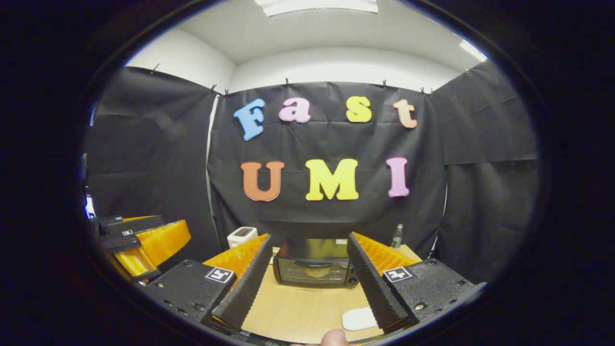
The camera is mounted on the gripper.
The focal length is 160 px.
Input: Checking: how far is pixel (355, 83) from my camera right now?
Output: The camera sees pixel (355, 83) at a depth of 988mm.
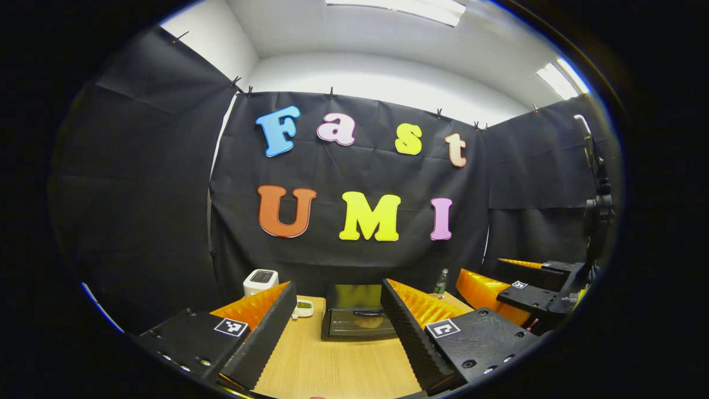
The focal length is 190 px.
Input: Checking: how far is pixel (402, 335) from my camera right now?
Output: The camera sees pixel (402, 335) at a depth of 78mm.
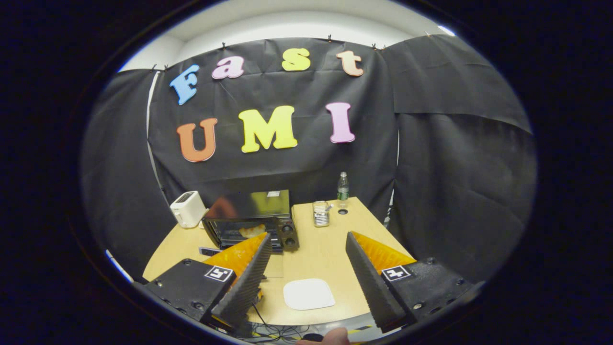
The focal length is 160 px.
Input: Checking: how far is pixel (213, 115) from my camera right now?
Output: The camera sees pixel (213, 115) at a depth of 773mm.
